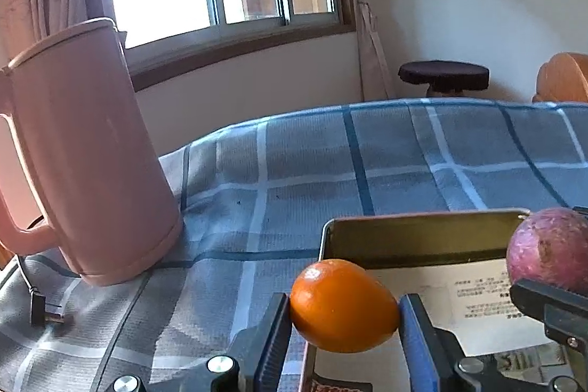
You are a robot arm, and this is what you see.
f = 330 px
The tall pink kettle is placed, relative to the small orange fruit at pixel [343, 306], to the left in this shot.
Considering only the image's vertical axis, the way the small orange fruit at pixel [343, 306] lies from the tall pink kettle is down.
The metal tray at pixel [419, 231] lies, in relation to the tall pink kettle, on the right side of it in the image.
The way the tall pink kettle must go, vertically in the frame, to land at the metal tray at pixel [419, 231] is down.
